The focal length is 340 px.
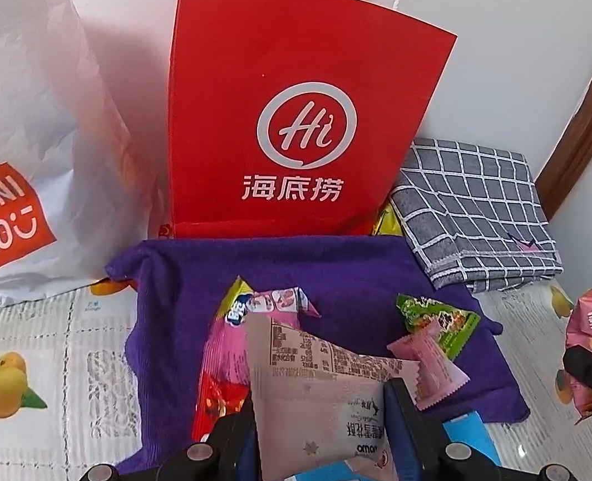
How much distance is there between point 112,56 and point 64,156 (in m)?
0.156

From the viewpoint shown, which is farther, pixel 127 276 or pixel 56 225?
pixel 127 276

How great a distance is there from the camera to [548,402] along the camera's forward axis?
285mm

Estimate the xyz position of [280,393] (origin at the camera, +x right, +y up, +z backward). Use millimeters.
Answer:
(-5, -42, -87)

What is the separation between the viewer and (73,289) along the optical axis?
0.292m

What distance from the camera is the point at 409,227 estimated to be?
37.4 cm

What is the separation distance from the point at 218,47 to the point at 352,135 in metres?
0.138

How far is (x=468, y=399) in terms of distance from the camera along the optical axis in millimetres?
249

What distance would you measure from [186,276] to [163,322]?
2.33 inches

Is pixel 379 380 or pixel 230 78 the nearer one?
pixel 379 380

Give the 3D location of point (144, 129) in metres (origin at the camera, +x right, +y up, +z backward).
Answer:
(-0.169, 0.129, -0.344)

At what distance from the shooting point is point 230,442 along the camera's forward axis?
7.3 centimetres

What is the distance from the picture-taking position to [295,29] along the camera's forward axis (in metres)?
0.212

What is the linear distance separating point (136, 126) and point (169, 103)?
139mm

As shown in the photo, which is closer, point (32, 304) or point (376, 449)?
point (376, 449)

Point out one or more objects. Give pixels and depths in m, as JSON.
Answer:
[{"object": "pale pink flat packet", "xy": [317, 403], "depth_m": 0.090}, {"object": "purple towel", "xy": [334, 270], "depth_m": 0.366}, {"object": "red paper bag", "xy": [300, 108], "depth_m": 0.260}, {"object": "pink candy", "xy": [431, 370], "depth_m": 0.266}, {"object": "green packet", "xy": [437, 320], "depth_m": 0.290}]

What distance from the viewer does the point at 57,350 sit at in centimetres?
23.9

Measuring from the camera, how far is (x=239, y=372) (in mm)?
220
